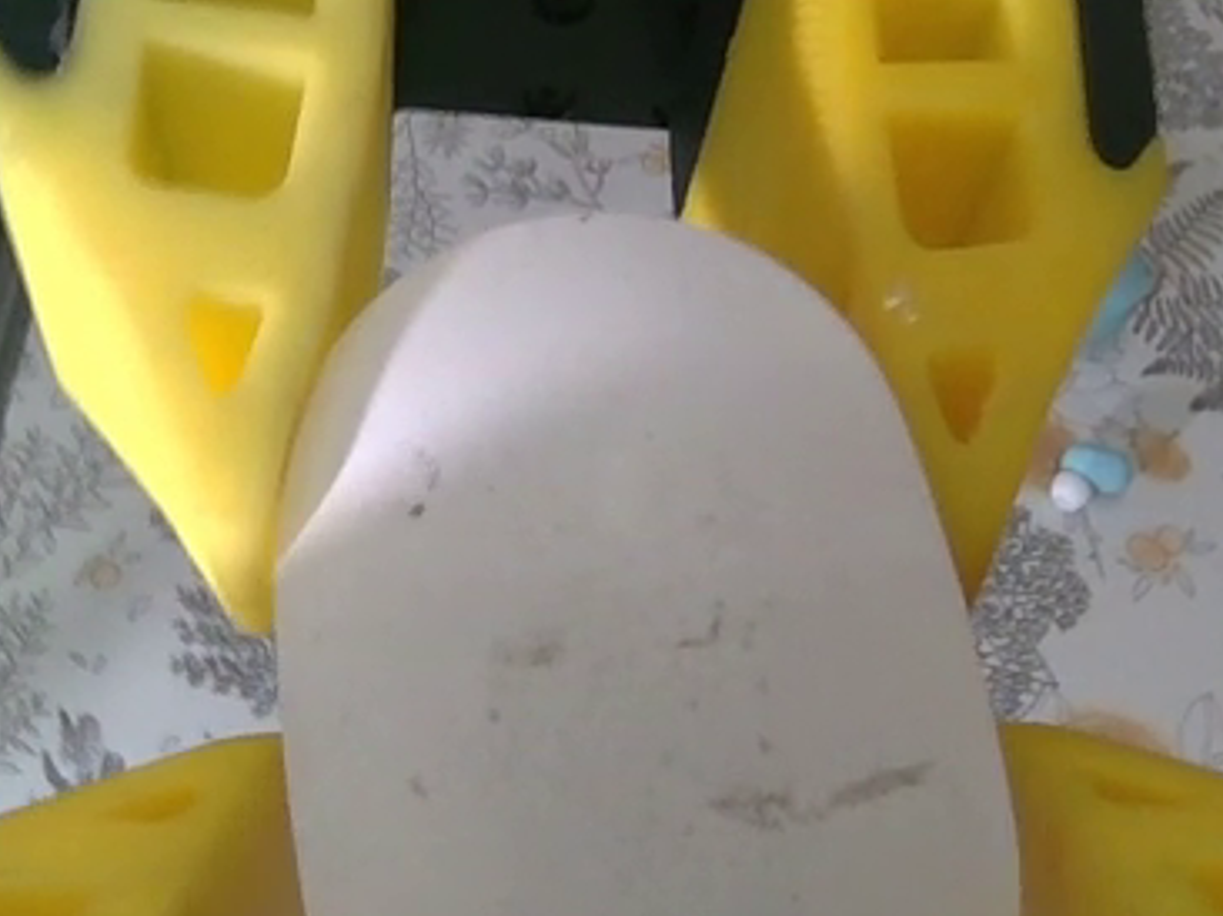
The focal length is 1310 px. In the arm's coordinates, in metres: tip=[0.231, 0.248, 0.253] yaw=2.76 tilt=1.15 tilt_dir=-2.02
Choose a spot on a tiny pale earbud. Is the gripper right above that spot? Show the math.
Tiny pale earbud: at (1080, 479)
Going straight down, the gripper lands at: (644, 793)
Offset right in the image ≈ 0.175 m
Offset up in the image ≈ 0.185 m
Image right, in the arm's axes = (cos(yaw), sin(yaw)) = (cos(2.76), sin(2.76)) = (-0.928, 0.372)
Image up, in the arm's axes = (-sin(yaw), cos(yaw)) = (-0.372, -0.928)
Move = offset right × image right + offset up × image up = 0.175 × (-0.928, 0.372) + 0.185 × (-0.372, -0.928) = (-0.231, -0.107) m
New position = tip + move = (0.231, 0.248) + (-0.231, -0.107) = (0.000, 0.141) m
Length of the move = √((-0.231)² + (-0.107)²) = 0.255 m
Lined up (within 0.02 m)? 0.255 ≥ 0.02, so no
